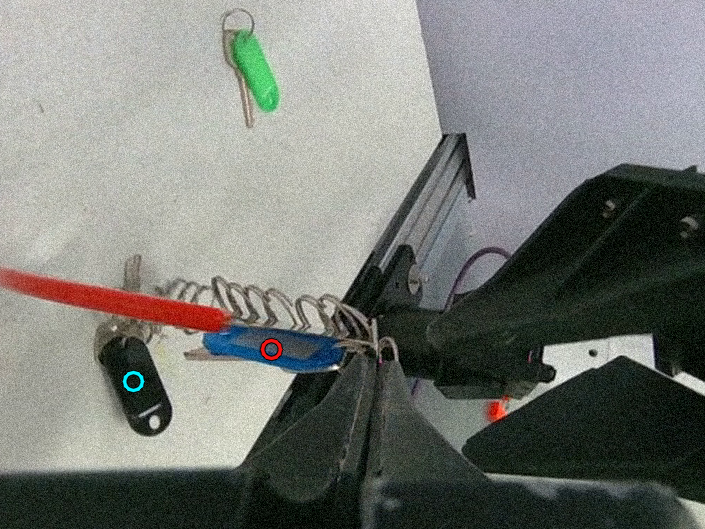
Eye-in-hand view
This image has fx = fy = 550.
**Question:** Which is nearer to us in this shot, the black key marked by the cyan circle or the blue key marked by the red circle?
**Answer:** The blue key

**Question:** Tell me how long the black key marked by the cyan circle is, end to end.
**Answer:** 5.0 centimetres

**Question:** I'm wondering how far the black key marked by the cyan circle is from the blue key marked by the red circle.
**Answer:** 11.1 centimetres

